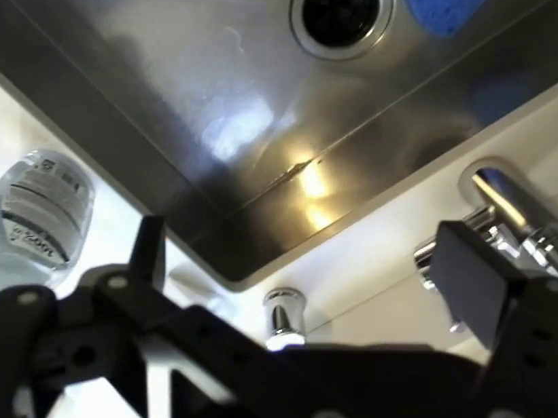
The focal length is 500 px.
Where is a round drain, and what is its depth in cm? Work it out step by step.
Pixel: (341, 0)
Edge pixels: (291, 7), (392, 7)
Apparent span = 392 − 291 = 101 px
Actual span ≈ 11.4 cm
Distance = focal length × actual span ÷ apparent span = 500 × 11.4 ÷ 101 = 56.4 cm
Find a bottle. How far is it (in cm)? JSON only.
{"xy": [30, 224], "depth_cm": 37.1}
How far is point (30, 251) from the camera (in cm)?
35.3
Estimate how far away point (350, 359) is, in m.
0.093
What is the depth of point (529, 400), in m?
0.073
